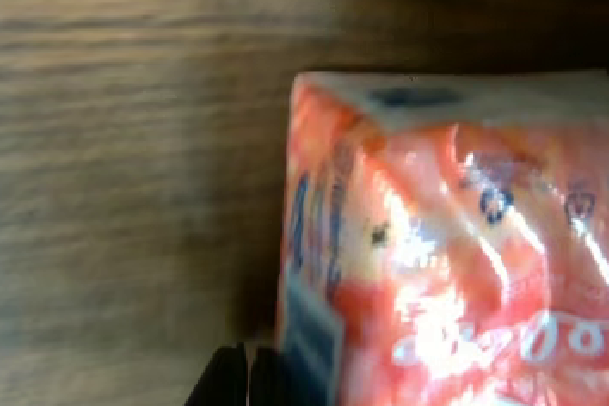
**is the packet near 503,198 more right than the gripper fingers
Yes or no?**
yes

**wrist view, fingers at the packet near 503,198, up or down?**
up

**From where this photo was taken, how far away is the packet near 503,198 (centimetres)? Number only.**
6.8

